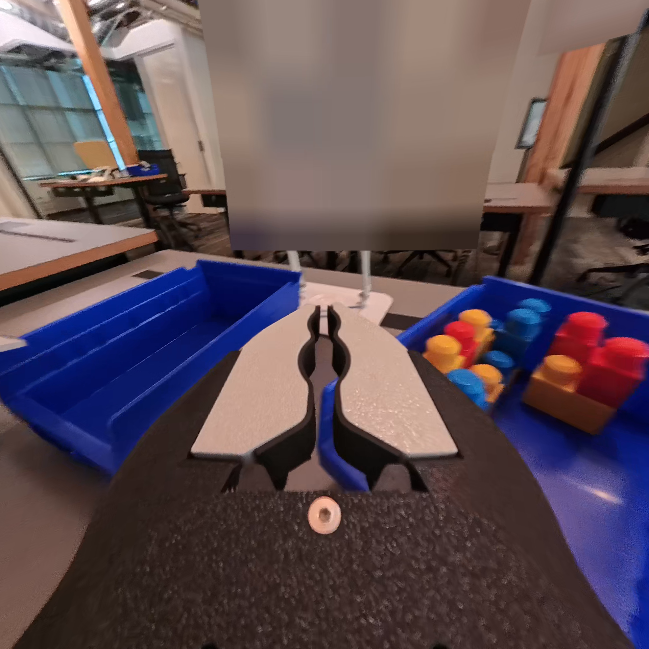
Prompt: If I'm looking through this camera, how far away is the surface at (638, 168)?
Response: 152.7 centimeters

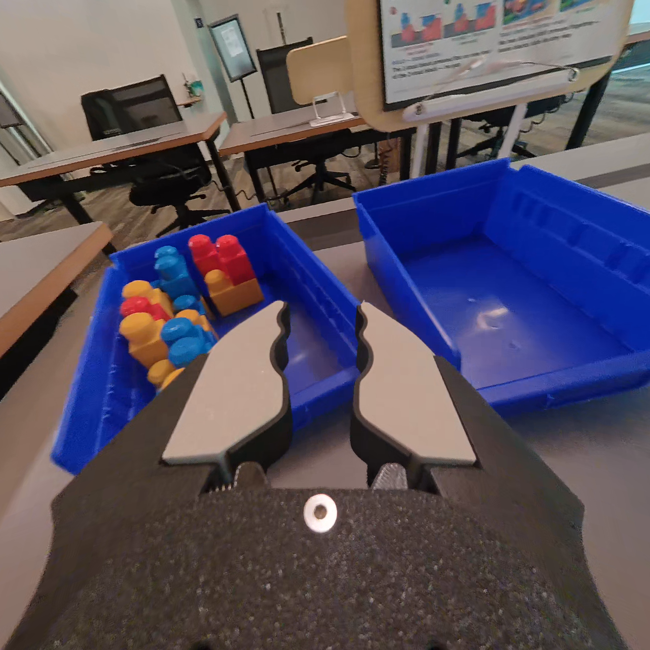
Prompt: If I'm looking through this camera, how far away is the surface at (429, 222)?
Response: 39.8 centimeters

